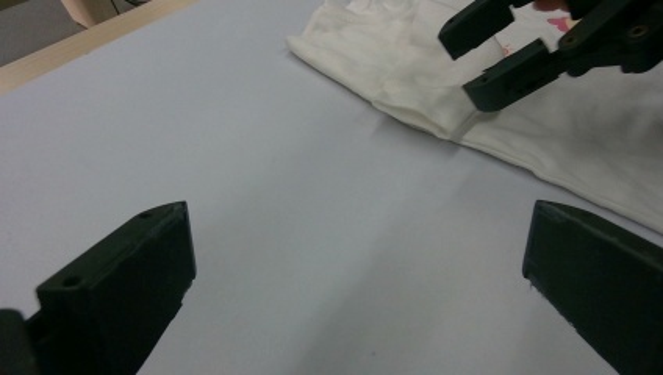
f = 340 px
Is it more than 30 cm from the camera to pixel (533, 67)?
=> No.
